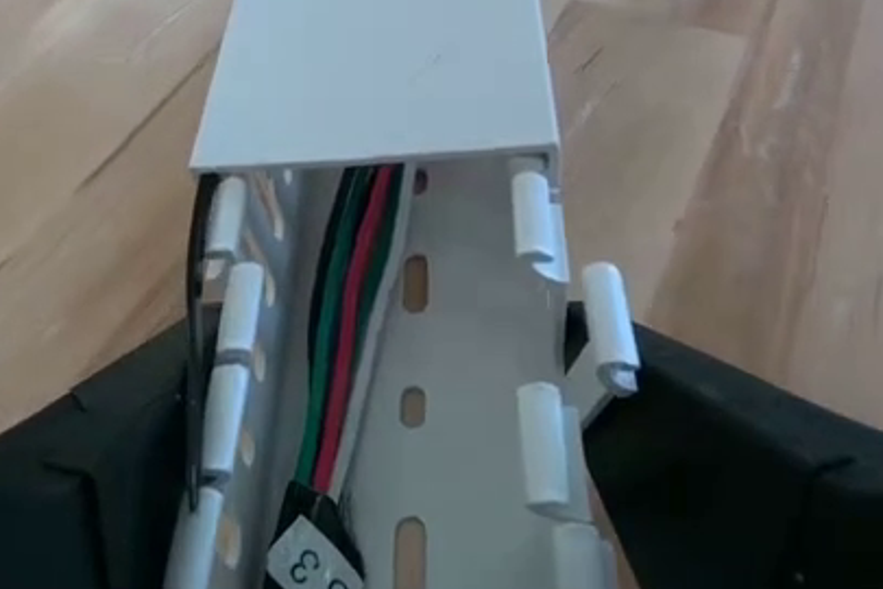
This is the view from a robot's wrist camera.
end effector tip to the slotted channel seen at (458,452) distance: 2.2 cm
